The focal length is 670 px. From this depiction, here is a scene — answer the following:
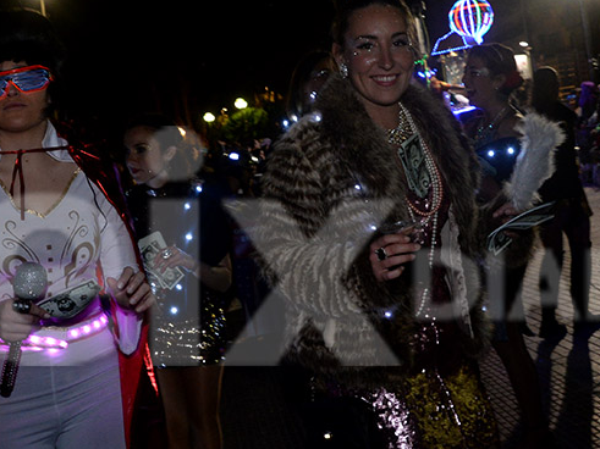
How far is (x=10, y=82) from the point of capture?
2378 millimetres

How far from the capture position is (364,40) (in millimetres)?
2357

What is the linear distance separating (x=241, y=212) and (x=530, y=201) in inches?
57.9

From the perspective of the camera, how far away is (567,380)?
4.96 meters

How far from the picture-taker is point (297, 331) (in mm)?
2172

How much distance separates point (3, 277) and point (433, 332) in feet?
4.91

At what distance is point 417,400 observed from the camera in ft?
7.16

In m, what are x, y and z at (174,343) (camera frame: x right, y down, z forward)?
(-0.63, 0.59, 3.39)

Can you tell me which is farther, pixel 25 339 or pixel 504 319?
pixel 504 319

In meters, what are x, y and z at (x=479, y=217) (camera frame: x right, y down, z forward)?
(0.69, -0.03, 2.57)

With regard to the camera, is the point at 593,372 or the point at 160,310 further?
the point at 593,372

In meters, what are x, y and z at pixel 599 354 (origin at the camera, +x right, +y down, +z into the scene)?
(2.36, 1.02, 5.37)

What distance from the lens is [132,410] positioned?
2559mm

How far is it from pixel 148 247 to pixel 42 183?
3.04 feet

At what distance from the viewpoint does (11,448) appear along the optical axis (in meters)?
2.28

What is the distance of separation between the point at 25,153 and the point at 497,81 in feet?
9.62

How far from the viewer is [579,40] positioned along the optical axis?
32826 mm

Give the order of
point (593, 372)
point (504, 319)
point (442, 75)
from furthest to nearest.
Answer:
1. point (442, 75)
2. point (593, 372)
3. point (504, 319)

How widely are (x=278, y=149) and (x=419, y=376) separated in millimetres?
876

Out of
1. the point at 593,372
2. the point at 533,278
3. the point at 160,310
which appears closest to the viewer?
the point at 160,310

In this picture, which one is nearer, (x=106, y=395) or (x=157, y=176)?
(x=106, y=395)

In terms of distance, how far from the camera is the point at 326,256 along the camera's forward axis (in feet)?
6.76

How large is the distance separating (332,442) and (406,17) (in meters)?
1.51
